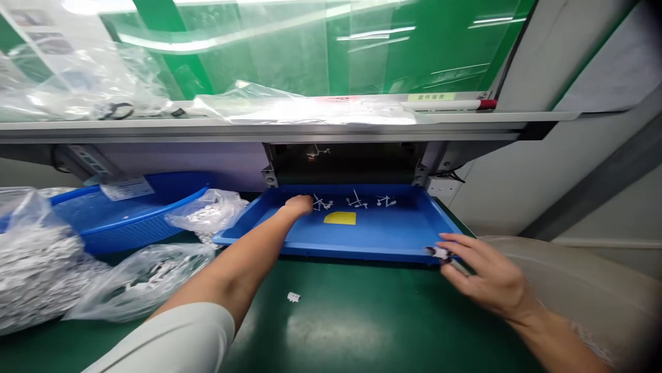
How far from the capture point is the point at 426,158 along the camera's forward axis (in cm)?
55.9

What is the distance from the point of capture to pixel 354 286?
328mm

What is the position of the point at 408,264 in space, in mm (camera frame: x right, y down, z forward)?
(160, 236, 373)

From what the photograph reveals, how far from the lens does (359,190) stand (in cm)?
68.4

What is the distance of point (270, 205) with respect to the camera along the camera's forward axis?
599 millimetres

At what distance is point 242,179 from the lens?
2.001 ft

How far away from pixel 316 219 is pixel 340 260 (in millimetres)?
182

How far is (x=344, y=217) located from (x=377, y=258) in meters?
0.197

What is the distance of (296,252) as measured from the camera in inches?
14.52

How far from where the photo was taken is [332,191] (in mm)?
678

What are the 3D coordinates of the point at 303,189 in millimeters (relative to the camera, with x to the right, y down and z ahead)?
(-148, 17, 708)

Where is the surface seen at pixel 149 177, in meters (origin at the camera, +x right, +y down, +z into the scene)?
(-0.702, -0.045, 0.612)

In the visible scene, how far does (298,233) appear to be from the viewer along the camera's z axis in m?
0.461

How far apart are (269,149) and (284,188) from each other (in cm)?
21.6

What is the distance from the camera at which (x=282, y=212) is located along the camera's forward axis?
0.382 metres
